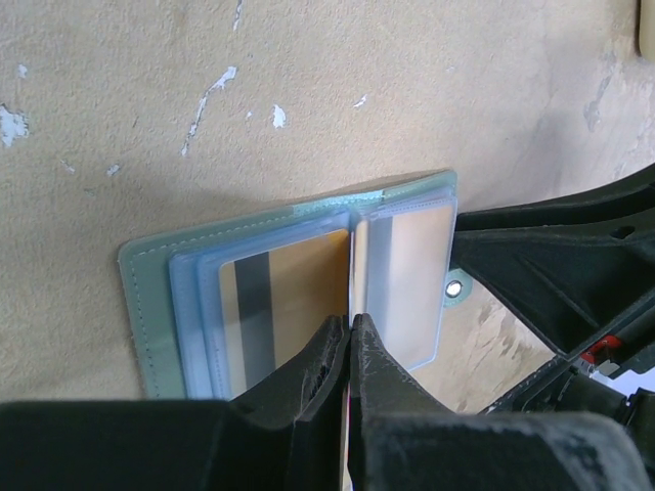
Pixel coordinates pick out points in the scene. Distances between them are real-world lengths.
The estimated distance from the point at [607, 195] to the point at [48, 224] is 8.4 inches.
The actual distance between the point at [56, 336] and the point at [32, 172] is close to 1.8 inches.
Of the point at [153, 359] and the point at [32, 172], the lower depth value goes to the point at [32, 172].
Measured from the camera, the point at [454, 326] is 10.9 inches away.
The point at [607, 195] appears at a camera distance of 7.6 inches.
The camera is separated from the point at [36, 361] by 5.0 inches.
